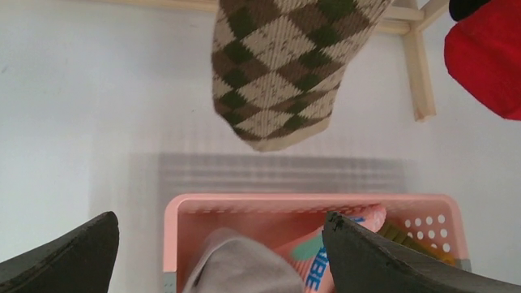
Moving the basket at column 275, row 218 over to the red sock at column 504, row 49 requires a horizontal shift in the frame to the right.
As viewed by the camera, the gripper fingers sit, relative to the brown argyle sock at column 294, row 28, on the left.
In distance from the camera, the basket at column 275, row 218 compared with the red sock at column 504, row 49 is farther.
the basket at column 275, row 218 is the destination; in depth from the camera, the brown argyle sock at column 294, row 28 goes farther
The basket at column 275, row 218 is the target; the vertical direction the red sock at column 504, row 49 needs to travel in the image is down.
